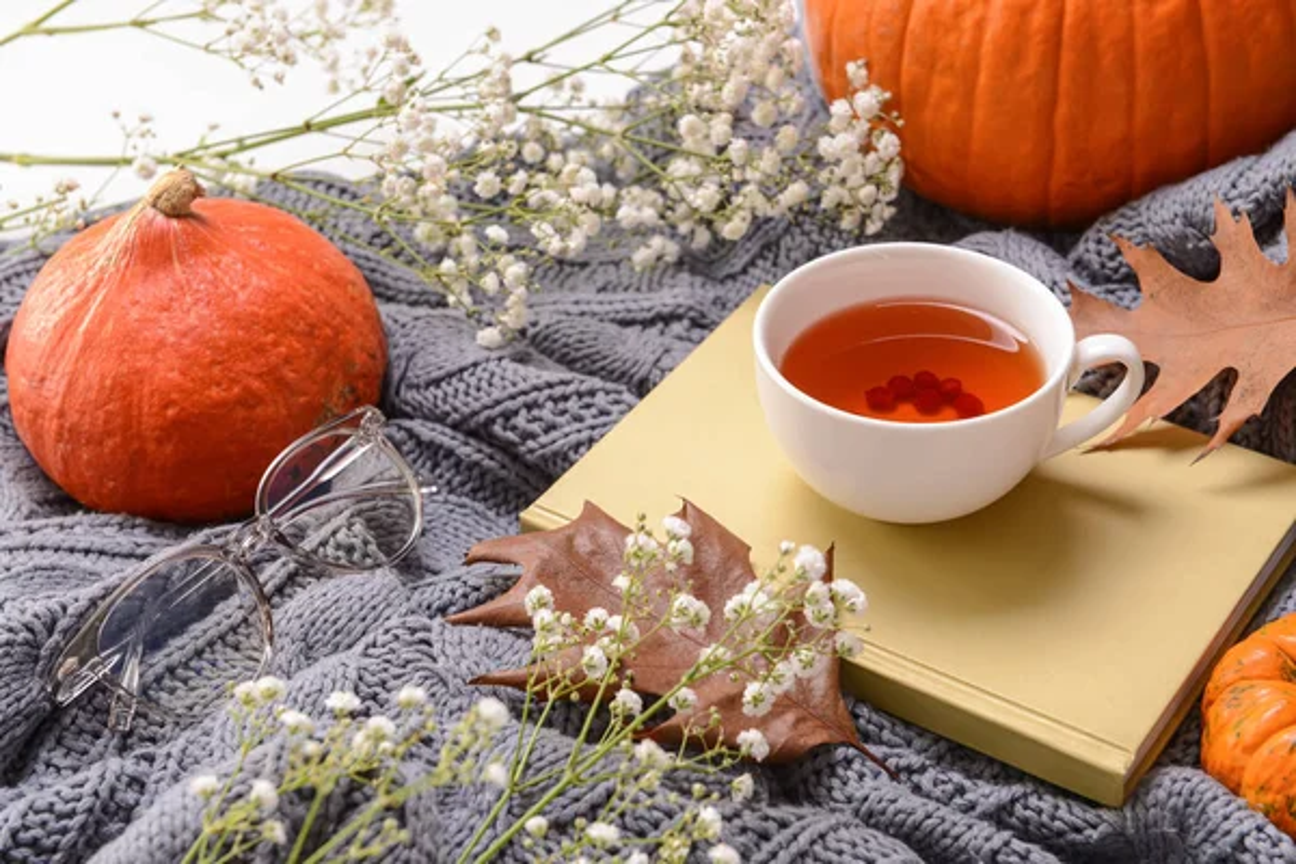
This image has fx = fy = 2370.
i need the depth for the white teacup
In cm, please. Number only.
69.3
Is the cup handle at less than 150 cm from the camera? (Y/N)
Y.
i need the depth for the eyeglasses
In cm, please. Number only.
73.7
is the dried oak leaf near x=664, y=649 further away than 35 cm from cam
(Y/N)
Y.
